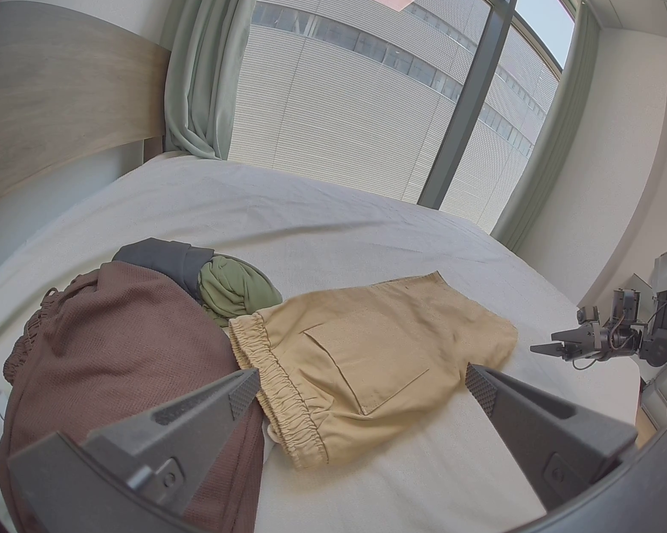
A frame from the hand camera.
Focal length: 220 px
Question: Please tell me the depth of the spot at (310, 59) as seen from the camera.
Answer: about 84.6 cm

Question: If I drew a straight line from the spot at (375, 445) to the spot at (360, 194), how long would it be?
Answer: about 105.1 cm

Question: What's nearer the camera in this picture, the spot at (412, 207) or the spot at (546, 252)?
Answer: the spot at (412, 207)

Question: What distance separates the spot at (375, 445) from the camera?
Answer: about 17.4 cm

